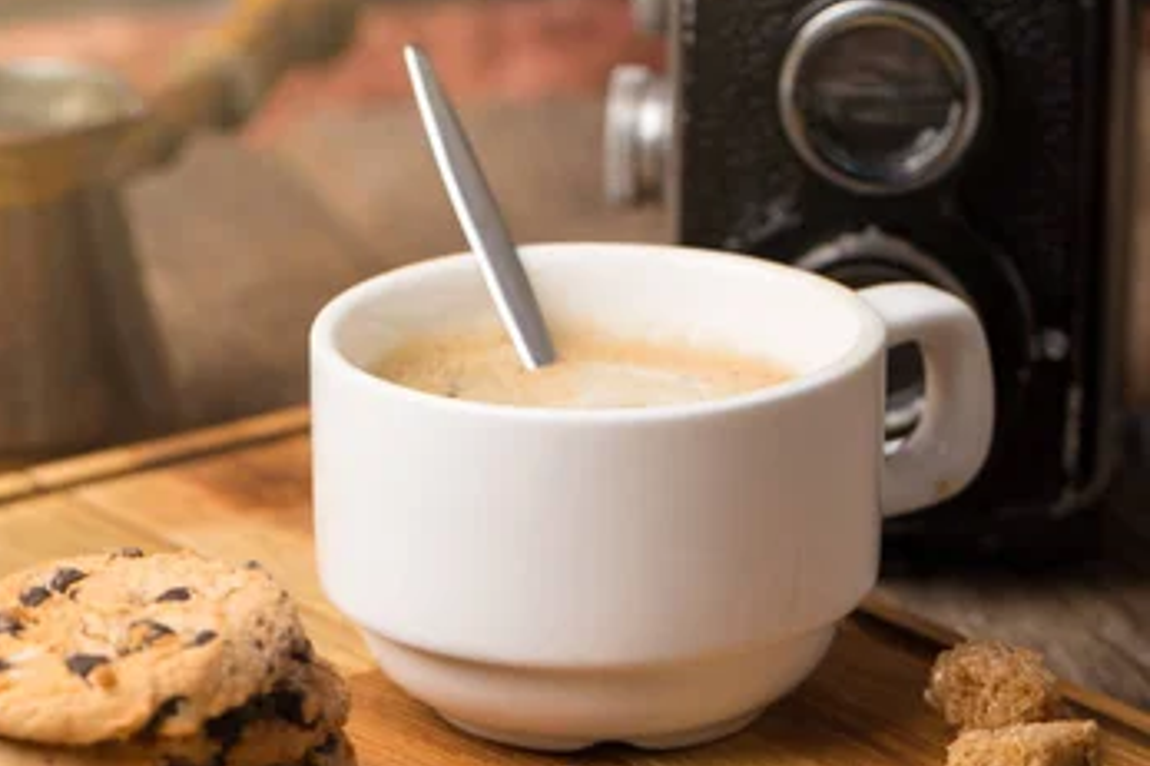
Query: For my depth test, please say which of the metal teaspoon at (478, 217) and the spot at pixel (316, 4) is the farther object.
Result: spot at pixel (316, 4)
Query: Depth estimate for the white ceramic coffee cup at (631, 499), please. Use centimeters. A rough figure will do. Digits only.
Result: 77
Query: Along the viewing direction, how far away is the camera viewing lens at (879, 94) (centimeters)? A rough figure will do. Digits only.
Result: 88
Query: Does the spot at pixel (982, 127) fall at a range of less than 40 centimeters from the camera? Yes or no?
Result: no
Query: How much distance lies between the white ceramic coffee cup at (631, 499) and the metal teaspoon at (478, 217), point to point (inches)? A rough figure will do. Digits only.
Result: 3
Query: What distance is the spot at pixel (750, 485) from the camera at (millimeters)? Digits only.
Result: 777
